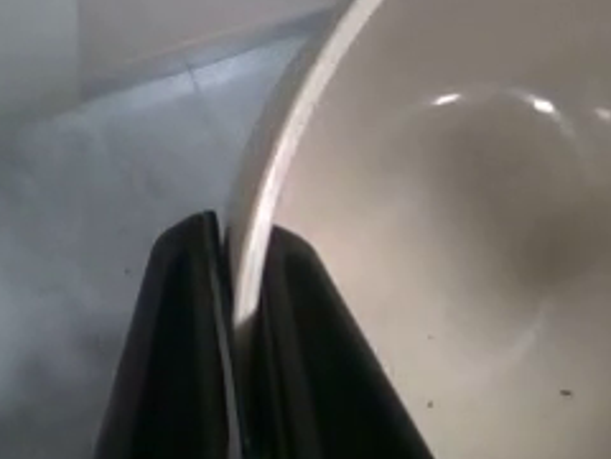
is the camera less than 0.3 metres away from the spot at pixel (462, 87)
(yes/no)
Yes

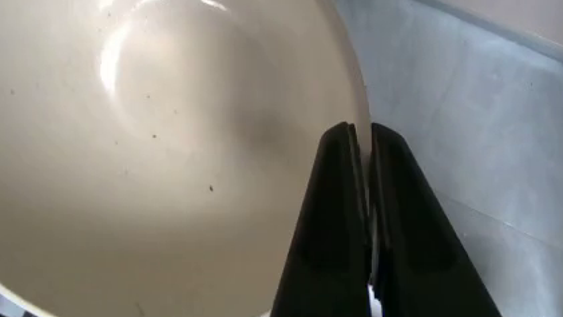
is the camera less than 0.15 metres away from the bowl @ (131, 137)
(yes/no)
No

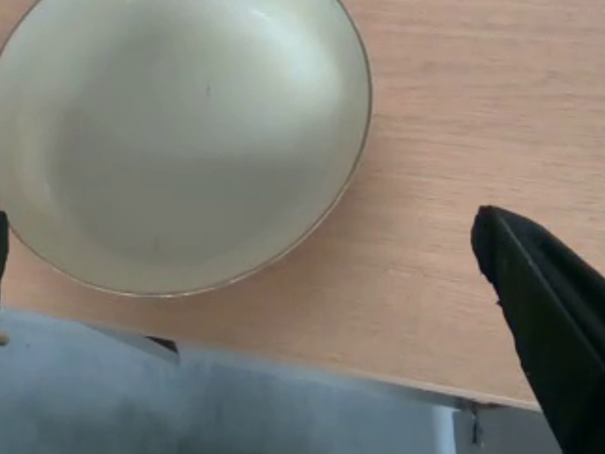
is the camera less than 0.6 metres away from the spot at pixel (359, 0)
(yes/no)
Yes

